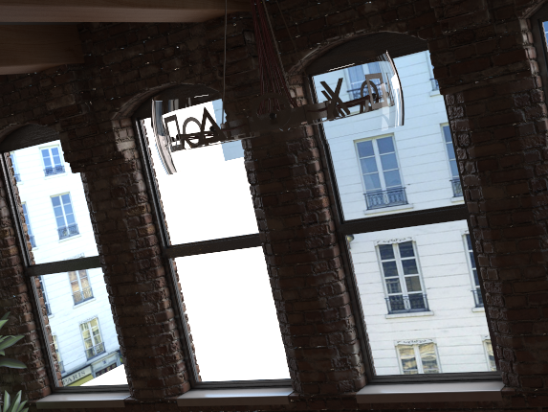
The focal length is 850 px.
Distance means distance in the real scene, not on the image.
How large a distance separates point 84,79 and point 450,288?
2898 millimetres

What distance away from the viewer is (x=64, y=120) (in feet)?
19.9

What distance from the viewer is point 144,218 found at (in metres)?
6.10

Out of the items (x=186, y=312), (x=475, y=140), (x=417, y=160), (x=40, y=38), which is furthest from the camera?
(x=186, y=312)

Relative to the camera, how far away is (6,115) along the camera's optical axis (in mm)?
6502

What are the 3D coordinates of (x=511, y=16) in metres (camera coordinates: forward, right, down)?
(4.30, 1.23, -0.98)

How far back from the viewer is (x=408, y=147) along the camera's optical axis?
197 inches

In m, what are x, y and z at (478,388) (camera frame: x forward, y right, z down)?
(4.88, 1.19, 1.06)

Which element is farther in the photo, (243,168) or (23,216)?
(23,216)

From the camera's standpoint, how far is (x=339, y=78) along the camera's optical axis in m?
2.37

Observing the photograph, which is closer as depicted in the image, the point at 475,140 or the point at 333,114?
the point at 333,114

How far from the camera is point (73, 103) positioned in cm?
587

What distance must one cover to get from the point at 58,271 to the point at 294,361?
225cm

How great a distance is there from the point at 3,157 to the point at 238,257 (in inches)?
91.7

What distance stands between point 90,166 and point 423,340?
8.79 ft

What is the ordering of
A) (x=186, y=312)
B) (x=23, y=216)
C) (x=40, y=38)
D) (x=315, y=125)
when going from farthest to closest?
(x=23, y=216) → (x=186, y=312) → (x=40, y=38) → (x=315, y=125)

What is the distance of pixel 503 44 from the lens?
14.3 ft

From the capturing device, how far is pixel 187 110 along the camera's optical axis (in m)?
2.42

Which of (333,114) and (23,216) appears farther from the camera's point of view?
(23,216)

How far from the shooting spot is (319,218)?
528 centimetres

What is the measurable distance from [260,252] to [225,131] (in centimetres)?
339

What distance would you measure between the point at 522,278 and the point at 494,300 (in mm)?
233

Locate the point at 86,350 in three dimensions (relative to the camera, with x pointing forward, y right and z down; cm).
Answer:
(680, -145, 112)
